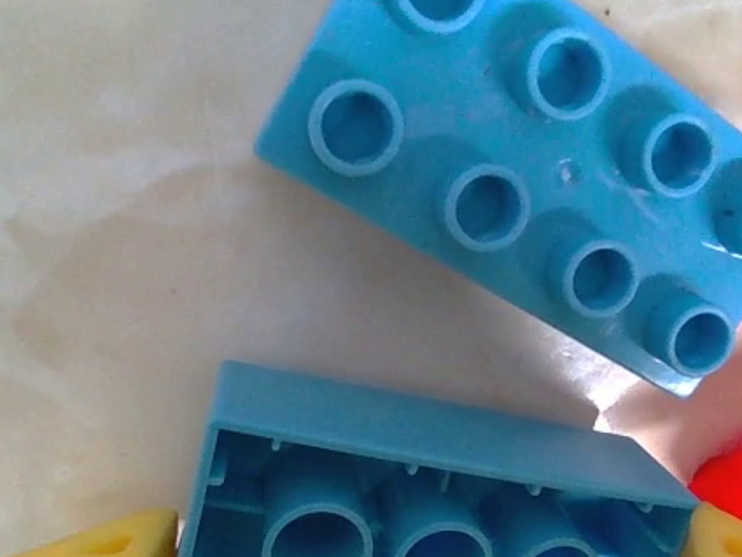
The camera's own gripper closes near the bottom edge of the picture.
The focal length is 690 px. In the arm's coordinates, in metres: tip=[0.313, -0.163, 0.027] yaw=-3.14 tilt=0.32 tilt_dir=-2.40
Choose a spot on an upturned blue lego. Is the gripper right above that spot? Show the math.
Upturned blue lego: pixel (427, 550)
Where the gripper would land: (421, 553)
Gap right in the picture ≈ -0.001 m
Gap up in the picture ≈ 0.005 m
Picture right, in the arm's axes = (cos(yaw), sin(yaw)) = (cos(-3.14), sin(-3.14)) = (-1.000, -0.002)
Picture up, in the arm's axes = (-sin(yaw), cos(yaw)) = (0.002, -1.000)
Move = gap right * picture right + gap up * picture up = -0.001 * (-1.000, -0.002) + 0.005 * (0.002, -1.000) = (0.001, -0.005) m
New position = tip + move = (0.313, -0.163) + (0.001, -0.005) = (0.314, -0.168) m
Distance to move = sqrt(0.001^2 + (-0.005)^2) = 0.005 m
Lined up (within 0.02 m)? 0.005 < 0.02, so yes
